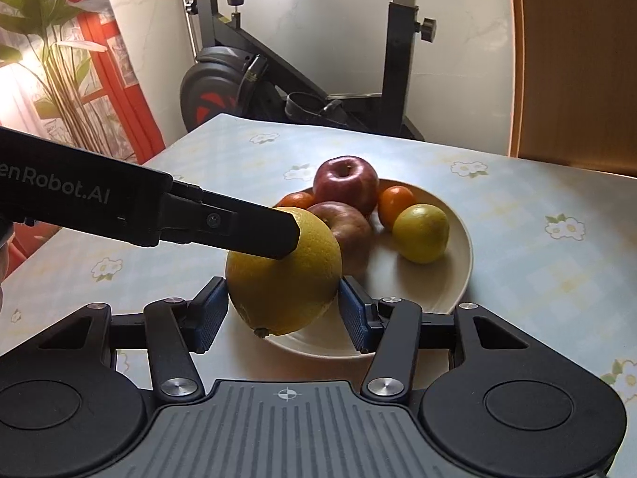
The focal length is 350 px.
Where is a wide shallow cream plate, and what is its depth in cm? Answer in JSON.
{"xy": [436, 285], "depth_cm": 24.6}
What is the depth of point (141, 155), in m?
0.905
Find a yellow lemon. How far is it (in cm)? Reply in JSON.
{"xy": [279, 296], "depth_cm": 12.4}
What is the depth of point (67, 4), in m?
0.628
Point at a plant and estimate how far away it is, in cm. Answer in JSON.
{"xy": [39, 15], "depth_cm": 57.8}
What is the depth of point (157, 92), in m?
1.232
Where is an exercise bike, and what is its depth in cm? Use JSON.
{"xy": [237, 77], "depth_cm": 98.8}
